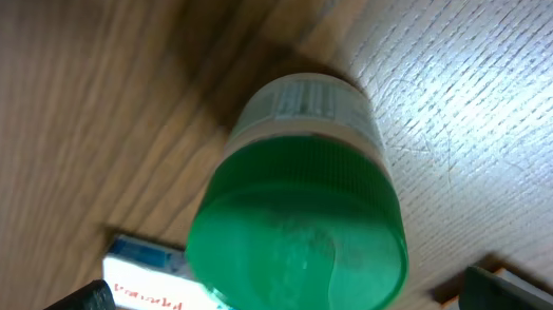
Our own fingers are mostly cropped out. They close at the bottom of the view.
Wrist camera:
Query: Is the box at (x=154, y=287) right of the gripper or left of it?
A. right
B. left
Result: B
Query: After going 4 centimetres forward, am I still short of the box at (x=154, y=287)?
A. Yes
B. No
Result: A
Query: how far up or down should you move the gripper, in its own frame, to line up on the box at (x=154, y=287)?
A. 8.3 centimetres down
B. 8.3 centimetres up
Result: A
